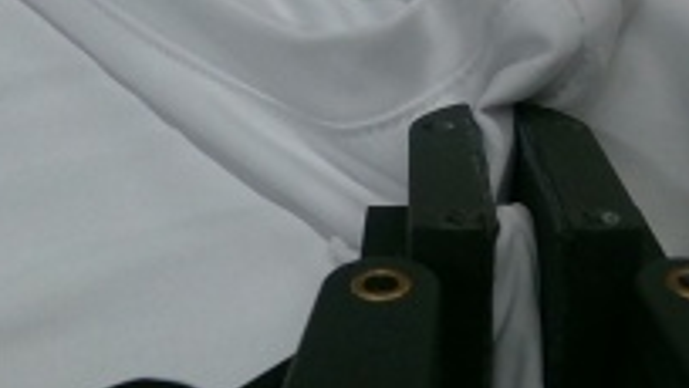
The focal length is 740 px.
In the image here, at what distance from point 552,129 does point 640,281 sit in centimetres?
2.6

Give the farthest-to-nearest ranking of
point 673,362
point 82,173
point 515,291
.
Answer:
point 82,173 > point 515,291 > point 673,362

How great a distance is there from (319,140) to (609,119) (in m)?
0.039

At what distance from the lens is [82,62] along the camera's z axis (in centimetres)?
12.9

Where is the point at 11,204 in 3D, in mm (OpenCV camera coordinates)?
(-45, 1, 108)

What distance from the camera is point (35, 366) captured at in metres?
0.094

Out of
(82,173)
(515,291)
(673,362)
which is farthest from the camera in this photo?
(82,173)

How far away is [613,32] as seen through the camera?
0.304ft

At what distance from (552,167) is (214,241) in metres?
0.044

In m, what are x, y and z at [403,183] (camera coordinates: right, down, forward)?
(0.008, -0.001, 0.095)

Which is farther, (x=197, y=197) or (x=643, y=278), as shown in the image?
(x=197, y=197)

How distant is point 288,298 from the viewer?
93mm

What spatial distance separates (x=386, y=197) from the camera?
0.095 metres

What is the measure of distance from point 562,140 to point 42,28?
0.098 m

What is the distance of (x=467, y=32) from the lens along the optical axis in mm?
99

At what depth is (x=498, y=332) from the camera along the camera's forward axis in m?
0.082

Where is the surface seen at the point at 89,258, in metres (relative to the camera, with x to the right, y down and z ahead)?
(-0.032, 0.008, 0.100)

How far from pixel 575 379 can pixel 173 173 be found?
0.061 meters

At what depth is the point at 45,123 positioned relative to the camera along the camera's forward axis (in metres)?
0.120

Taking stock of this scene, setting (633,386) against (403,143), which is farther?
(403,143)

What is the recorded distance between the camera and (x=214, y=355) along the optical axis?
9.1cm

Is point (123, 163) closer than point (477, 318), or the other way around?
point (477, 318)
